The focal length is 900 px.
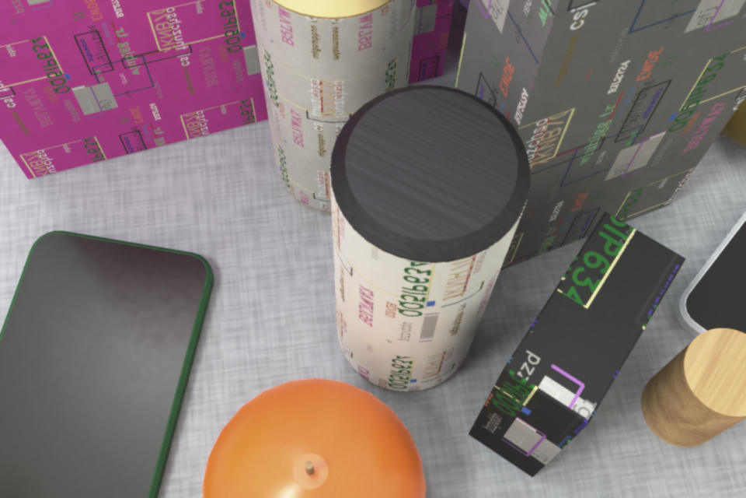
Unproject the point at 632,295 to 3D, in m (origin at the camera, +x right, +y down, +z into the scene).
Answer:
(0.078, 0.014, 0.269)

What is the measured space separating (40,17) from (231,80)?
83 mm

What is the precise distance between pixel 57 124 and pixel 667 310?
25.3cm

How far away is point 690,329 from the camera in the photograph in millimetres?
354

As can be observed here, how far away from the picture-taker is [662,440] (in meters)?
0.34

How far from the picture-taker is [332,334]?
0.35 m

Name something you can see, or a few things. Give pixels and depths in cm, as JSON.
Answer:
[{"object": "cylinder", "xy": [698, 390], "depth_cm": 29.8}, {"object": "box", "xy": [576, 345], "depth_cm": 26.2}]

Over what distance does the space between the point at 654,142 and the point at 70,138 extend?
0.23m

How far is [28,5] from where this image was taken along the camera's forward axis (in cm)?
29.1

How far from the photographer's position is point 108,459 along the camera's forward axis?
32.5cm

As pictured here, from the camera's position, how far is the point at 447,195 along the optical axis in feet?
0.75

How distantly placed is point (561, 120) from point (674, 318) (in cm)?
13.4

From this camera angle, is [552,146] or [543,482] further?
[543,482]

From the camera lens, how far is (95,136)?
1.201 ft

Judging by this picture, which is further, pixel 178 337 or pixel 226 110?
pixel 226 110

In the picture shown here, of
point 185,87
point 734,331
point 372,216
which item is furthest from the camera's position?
point 185,87

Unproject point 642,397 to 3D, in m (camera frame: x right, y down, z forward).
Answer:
(0.104, 0.057, 0.346)

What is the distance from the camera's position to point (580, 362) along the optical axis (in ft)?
0.85
